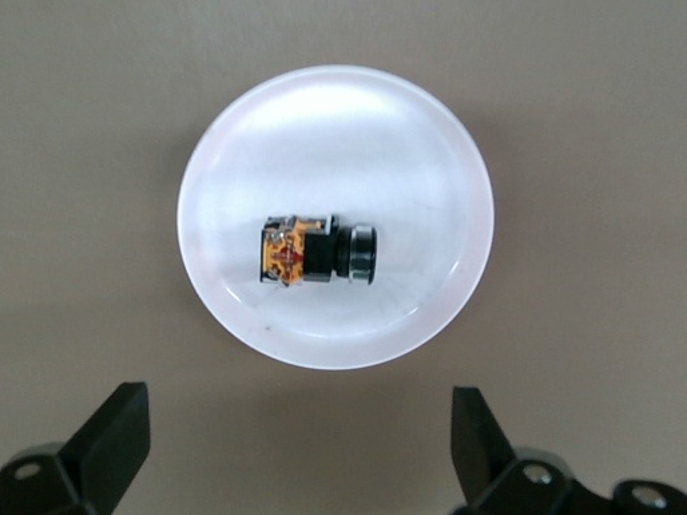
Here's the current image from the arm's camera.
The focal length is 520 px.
| the pink plate located at <337, 143> distance from fingertips | 7 inches. |
| remaining stroke from the gripper tips to the orange switch located at <317, 250> | 5 inches. |
